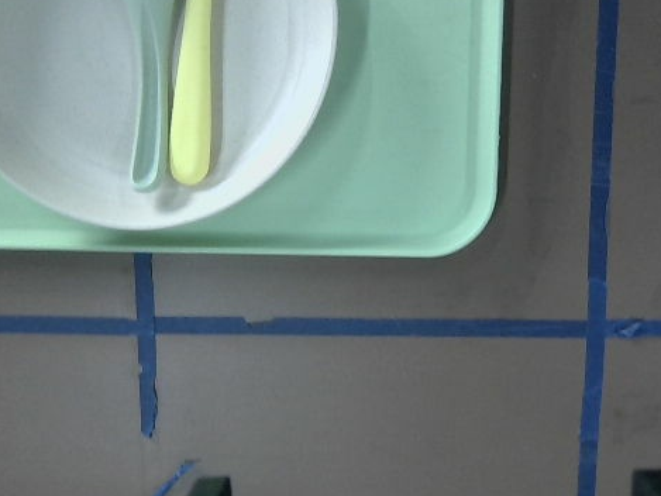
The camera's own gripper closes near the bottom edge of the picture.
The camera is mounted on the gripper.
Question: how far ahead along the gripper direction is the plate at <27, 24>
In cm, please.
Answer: 18.7 centimetres

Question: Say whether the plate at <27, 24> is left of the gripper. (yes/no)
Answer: yes

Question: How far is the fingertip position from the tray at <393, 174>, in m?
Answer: 0.207 metres

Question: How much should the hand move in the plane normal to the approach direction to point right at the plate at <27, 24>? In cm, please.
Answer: left: 19.3 centimetres, up: 15.6 centimetres

